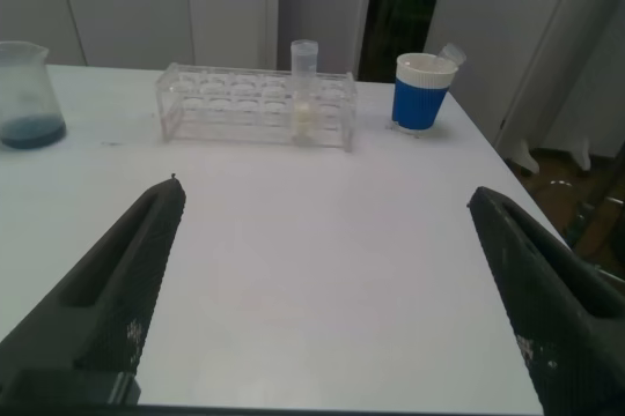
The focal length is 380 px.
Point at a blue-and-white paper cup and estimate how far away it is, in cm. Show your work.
Pixel: (426, 71)
Endpoints: (421, 129), (428, 54)
Size in pixels = √((428 - 421)² + (129 - 54)²) = 75 px
True size ≈ 10.1 cm
Depth = focal length · true size / size in pixels = 380 · 10.1 / 75 = 51.2 cm
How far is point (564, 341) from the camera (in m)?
0.078
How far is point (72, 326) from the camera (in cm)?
7.0
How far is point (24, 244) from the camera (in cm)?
33.2
